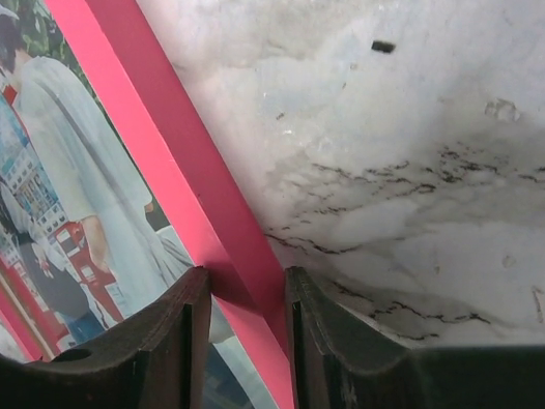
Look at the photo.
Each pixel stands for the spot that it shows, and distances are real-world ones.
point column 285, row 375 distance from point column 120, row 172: 4.2 inches
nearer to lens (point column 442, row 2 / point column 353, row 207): point column 442, row 2
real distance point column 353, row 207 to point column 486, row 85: 1.9 inches
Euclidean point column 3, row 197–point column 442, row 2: 10.8 inches
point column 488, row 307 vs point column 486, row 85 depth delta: 0.8 inches
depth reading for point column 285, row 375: 5.8 inches
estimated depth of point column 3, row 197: 10.2 inches
